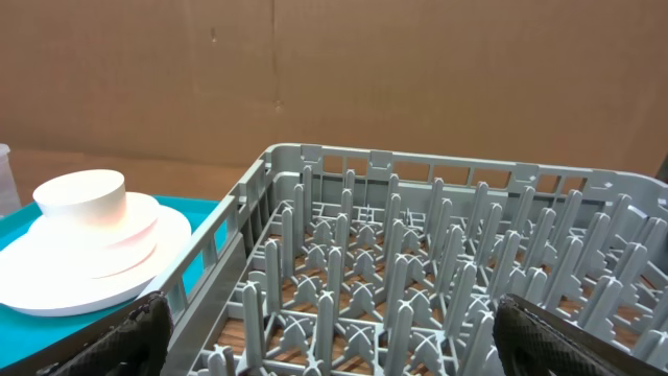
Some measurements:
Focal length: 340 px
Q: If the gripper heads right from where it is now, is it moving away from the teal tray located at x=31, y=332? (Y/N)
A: Y
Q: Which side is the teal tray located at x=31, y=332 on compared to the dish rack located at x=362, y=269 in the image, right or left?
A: Left
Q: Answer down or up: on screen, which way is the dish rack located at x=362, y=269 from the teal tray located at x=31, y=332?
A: Up
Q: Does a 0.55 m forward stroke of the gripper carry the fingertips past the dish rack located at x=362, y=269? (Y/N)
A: Y
